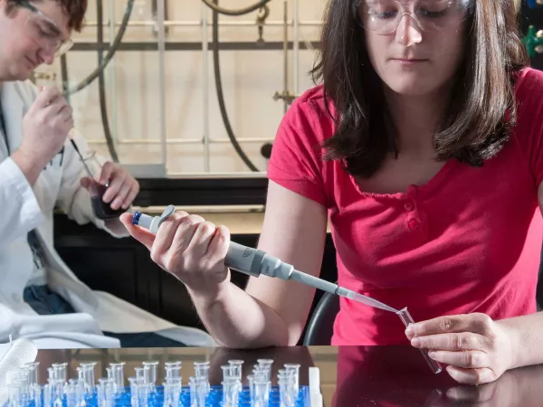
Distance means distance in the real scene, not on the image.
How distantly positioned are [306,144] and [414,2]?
0.88 ft

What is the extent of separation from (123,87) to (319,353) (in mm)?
2020

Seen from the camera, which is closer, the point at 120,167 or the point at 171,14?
the point at 120,167

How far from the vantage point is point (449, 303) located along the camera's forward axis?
134 centimetres

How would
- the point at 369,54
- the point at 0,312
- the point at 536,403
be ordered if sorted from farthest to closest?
the point at 0,312 > the point at 369,54 > the point at 536,403

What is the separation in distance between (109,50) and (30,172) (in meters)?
1.14

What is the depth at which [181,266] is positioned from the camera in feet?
3.50

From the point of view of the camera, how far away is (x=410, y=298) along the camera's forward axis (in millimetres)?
1346

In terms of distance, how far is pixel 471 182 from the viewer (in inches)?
52.8

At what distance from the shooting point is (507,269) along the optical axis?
1352 mm

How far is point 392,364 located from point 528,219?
377 mm

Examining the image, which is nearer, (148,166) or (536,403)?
(536,403)

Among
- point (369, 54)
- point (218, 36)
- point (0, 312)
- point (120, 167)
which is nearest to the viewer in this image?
point (369, 54)

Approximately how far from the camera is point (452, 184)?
1341 mm

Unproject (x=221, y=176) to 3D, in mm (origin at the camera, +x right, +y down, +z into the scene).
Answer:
(-138, -74, 2645)

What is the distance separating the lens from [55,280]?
2.20 metres

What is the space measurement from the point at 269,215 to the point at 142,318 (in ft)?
3.17

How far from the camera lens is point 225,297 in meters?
1.15

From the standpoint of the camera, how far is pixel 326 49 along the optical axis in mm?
1400

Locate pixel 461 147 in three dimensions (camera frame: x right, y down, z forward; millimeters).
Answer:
(260, -76, 1312)

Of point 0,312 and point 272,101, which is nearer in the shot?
point 0,312

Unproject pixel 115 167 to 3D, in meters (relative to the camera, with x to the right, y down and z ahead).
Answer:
(-0.35, -0.08, 2.18)

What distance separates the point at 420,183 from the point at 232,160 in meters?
2.30
